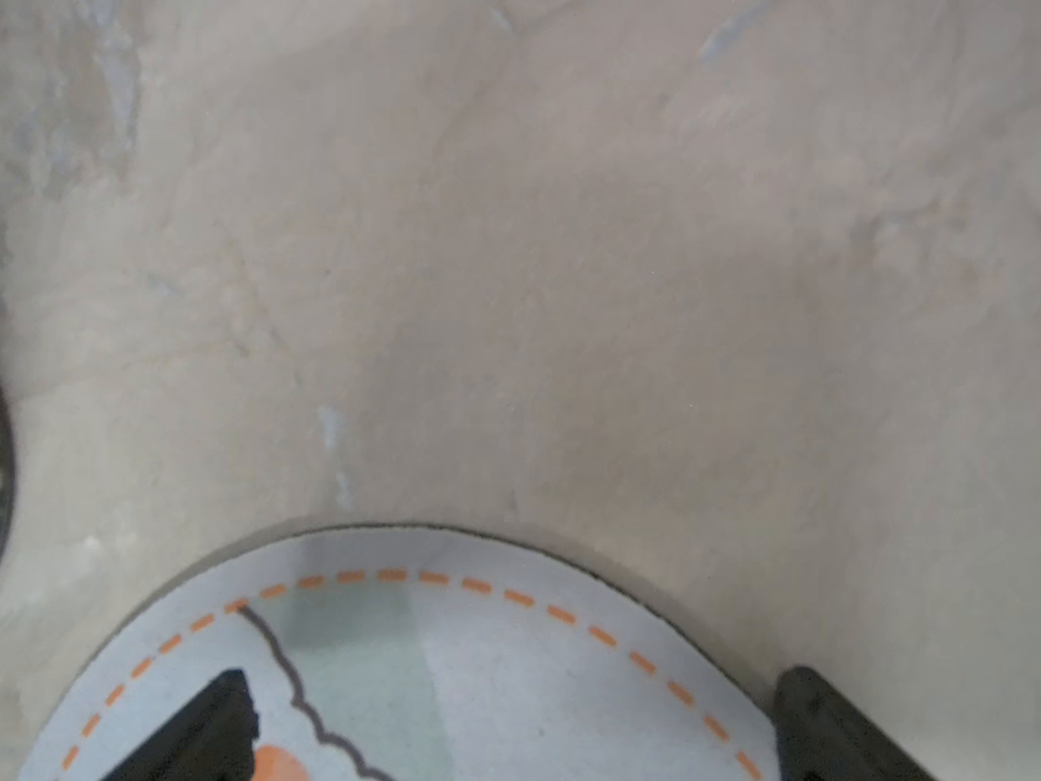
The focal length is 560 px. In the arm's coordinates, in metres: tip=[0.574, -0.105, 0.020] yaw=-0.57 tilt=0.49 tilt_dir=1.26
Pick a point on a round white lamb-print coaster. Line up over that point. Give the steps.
Round white lamb-print coaster: at (504, 741)
Where the gripper would land: (519, 702)
Gap right in the image ≈ -0.003 m
Gap up in the image ≈ -0.007 m
Image right, in the arm's axes = (cos(yaw), sin(yaw)) = (cos(-0.57), sin(-0.57)) = (0.842, -0.540)
Image up, in the arm's axes = (-sin(yaw), cos(yaw)) = (0.540, 0.842)
Move = gap right × image right + gap up × image up = -0.003 × (0.842, -0.540) + (-0.007) × (0.540, 0.842) = (-0.006, -0.004) m
Target = tip + move = (0.574, -0.105) + (-0.006, -0.004) = (0.568, -0.109) m
Distance to move = √((-0.006)² + (-0.004)²) = 0.007 m
Lined up to begin with (within 0.02 m)? 0.007 < 0.02, so yes
